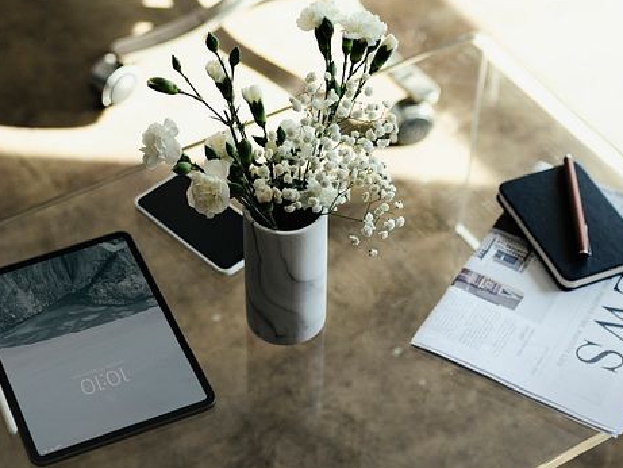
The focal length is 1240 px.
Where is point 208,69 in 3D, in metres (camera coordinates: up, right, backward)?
(0.14, -0.09, -1.03)

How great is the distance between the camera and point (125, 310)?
1.28 m

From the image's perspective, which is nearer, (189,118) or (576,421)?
(576,421)

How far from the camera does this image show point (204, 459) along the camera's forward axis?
117cm

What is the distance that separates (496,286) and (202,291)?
310 mm

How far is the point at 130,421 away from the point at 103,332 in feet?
0.37

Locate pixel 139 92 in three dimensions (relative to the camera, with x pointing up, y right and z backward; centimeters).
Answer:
(23, -28, -203)

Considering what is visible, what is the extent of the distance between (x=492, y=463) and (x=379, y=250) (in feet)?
0.97

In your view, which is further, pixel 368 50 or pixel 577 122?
pixel 577 122

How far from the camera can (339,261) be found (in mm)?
1351

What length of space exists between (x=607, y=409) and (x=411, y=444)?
0.63 ft

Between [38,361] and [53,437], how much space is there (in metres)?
0.09

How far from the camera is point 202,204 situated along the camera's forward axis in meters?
1.05

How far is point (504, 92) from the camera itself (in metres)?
1.54

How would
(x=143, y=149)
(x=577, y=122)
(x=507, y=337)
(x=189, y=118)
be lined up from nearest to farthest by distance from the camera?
1. (x=143, y=149)
2. (x=507, y=337)
3. (x=577, y=122)
4. (x=189, y=118)

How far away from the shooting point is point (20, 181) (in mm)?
1893

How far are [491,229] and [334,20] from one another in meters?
0.38

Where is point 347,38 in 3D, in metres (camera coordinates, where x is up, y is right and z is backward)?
(0.16, 0.03, -1.06)

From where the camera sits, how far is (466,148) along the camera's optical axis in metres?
1.48

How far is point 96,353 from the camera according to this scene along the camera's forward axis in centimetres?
124

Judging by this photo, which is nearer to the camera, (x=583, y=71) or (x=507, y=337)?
(x=507, y=337)

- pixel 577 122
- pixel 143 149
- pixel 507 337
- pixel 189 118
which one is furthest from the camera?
pixel 189 118

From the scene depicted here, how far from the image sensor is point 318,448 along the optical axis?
46.6 inches
